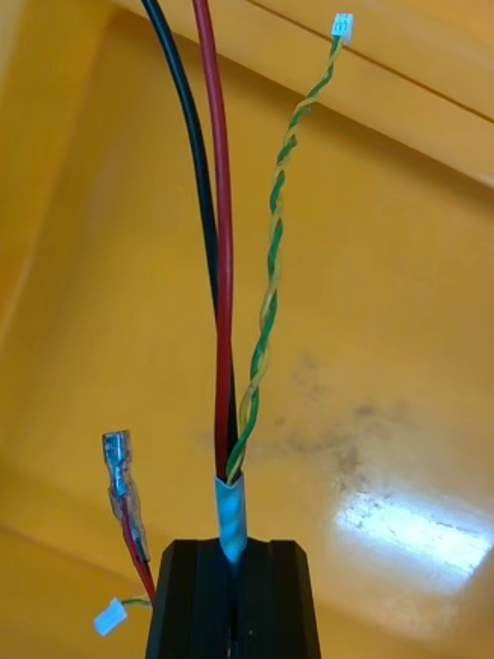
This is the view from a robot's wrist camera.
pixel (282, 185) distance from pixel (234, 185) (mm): 19
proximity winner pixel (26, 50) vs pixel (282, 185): pixel (26, 50)
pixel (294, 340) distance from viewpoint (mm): 260
